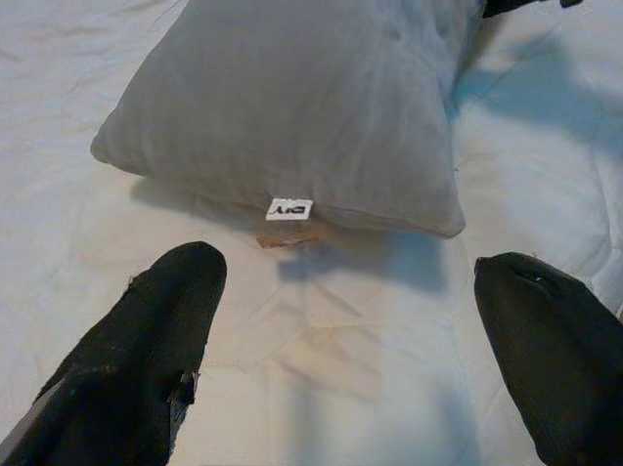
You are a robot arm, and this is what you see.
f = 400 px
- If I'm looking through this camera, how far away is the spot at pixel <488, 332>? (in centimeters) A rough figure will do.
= 10
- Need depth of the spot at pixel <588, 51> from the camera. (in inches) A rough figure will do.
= 14
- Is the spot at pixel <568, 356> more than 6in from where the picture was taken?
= no
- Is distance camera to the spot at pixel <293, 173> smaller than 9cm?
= no
